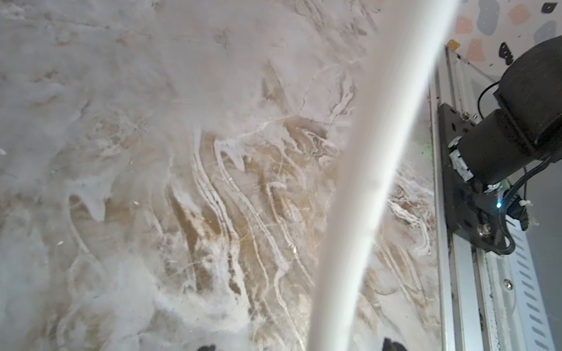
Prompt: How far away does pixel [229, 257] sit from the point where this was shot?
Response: It's roughly 7.6 in from the lens.

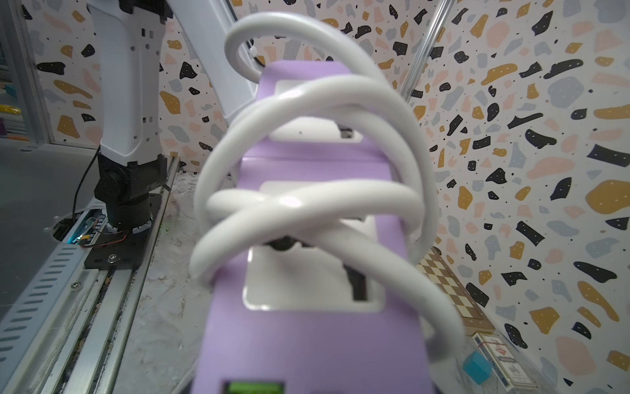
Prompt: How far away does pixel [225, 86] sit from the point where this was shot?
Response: It's roughly 9.5 in from the lens.

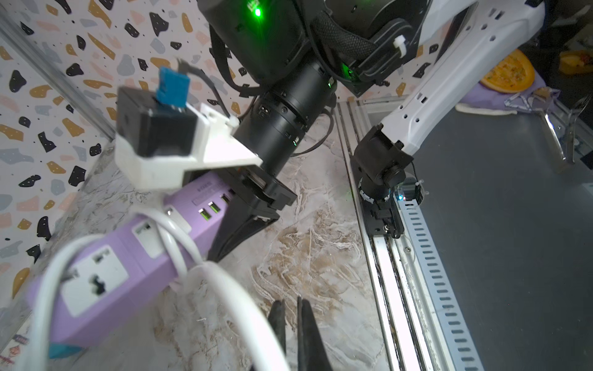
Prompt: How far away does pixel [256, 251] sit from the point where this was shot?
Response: It's roughly 16.7 in from the lens.

